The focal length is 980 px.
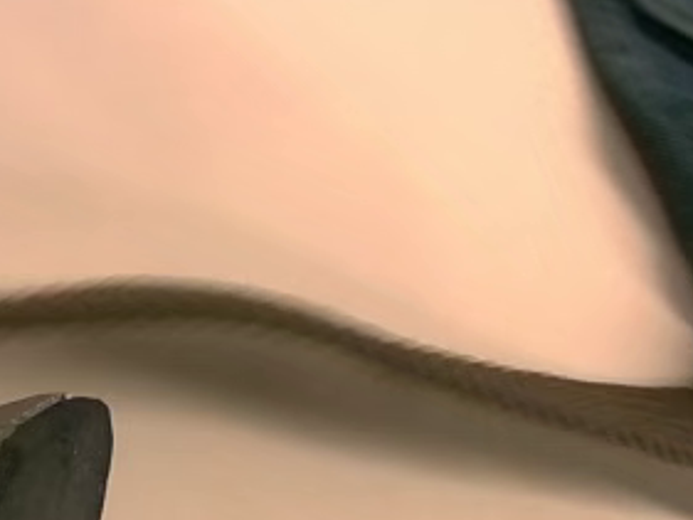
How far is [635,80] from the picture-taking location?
234mm

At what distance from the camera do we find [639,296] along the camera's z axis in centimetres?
22.3

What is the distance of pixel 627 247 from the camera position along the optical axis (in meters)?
0.227

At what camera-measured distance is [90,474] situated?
9.7 cm

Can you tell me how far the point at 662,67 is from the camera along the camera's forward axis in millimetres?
235

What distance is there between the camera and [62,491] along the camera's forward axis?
8.5 centimetres

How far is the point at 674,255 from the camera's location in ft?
0.760

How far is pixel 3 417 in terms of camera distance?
0.084m
